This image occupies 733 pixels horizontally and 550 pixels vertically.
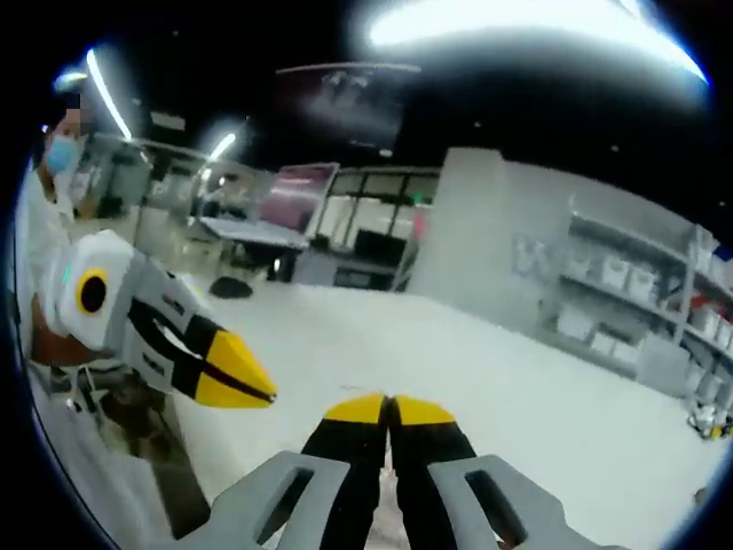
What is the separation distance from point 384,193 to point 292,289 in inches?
151.98

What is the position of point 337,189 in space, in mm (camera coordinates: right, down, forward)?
(-957, -2015, 4817)

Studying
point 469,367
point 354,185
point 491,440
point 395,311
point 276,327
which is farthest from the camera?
point 354,185

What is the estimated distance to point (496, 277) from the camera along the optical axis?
2.560 metres

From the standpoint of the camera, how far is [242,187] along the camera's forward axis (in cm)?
391.3

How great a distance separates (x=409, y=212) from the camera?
12.615ft

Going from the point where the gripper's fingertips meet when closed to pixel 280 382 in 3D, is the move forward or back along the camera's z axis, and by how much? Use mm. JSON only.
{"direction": "forward", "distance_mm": 122}

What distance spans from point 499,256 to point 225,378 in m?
2.862

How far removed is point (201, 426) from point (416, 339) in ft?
1.598

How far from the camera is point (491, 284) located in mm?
2580

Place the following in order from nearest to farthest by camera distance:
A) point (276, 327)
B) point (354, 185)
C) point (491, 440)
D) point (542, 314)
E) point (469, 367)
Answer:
1. point (491, 440)
2. point (276, 327)
3. point (469, 367)
4. point (542, 314)
5. point (354, 185)

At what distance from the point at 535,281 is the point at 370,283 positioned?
6.196 feet

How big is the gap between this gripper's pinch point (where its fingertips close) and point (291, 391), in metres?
0.174

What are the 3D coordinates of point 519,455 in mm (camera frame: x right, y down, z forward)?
(164, 205, 203)

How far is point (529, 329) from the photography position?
2.268 meters

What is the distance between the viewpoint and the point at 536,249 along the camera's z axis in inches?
91.95

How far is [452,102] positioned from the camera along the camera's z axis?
2.077 m

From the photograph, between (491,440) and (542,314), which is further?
(542,314)

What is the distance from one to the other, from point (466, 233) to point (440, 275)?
605 mm

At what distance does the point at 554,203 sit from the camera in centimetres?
220.0

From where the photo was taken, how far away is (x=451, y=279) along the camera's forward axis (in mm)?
2800

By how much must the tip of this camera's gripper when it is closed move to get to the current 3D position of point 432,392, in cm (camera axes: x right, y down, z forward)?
(6.3, 10.5, 20.4)

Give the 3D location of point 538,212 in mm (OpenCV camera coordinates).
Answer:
(1817, -839, 2316)

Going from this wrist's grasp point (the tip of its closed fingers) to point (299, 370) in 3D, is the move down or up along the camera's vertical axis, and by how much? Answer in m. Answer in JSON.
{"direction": "down", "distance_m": 0.057}

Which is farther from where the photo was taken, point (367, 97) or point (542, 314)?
point (542, 314)

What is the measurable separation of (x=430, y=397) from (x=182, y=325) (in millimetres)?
311

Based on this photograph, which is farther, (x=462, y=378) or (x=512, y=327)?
(x=512, y=327)
